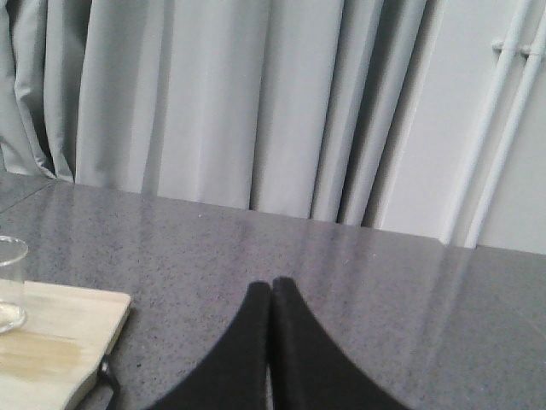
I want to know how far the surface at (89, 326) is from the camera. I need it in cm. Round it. 34 centimetres.
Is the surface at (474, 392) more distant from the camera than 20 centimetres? Yes.
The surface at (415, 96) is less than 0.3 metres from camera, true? No.
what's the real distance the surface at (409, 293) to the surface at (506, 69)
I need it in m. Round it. I'd say 0.40 metres.
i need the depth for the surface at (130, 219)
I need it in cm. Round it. Somewhere near 60 centimetres.
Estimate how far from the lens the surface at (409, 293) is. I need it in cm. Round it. About 54 centimetres from the camera.
